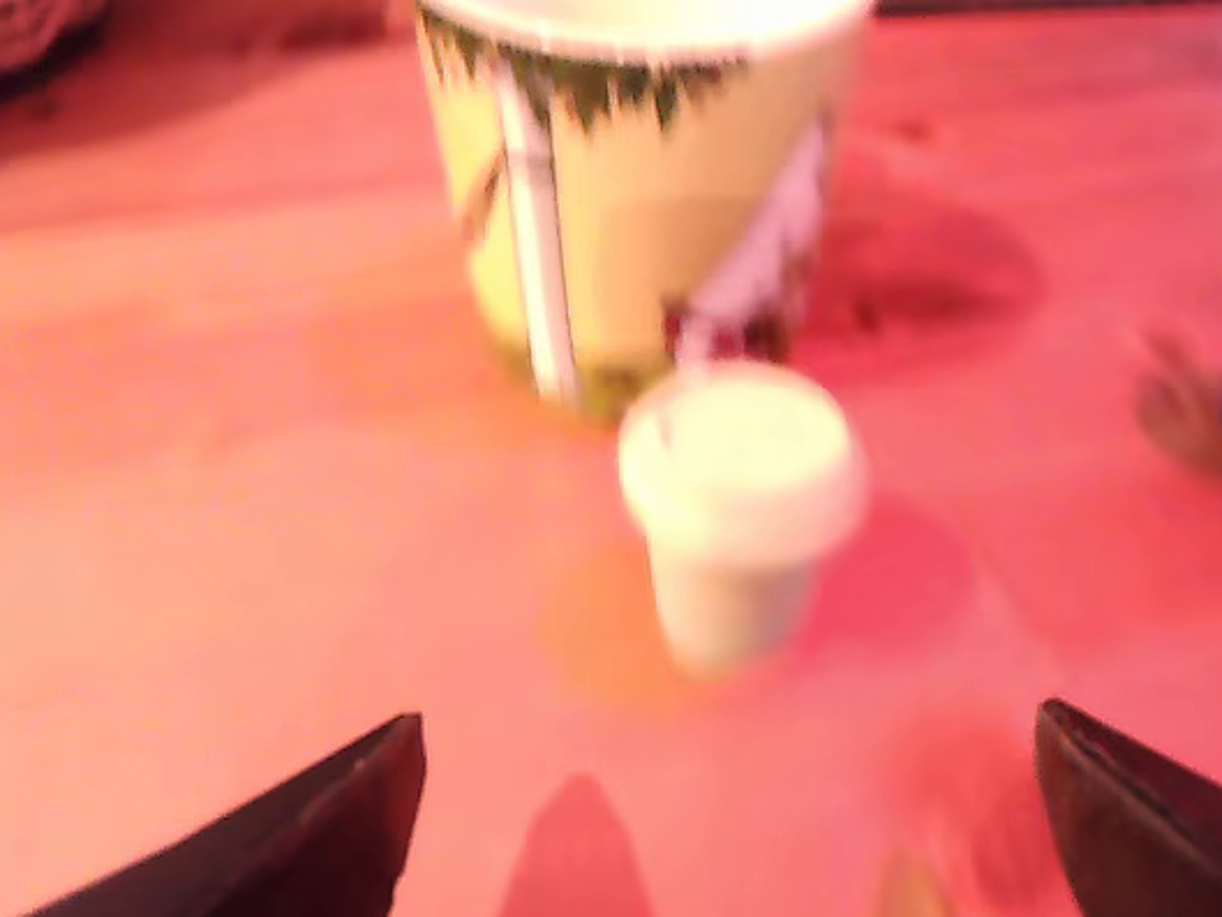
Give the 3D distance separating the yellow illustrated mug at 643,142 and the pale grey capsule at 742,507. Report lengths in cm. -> approx 6.4cm
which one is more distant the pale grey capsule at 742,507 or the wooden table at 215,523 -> That's the wooden table.
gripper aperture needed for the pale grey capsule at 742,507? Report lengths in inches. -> Around 1.4in, I'd say.
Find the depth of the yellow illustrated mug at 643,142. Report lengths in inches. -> Approximately 6.6in.
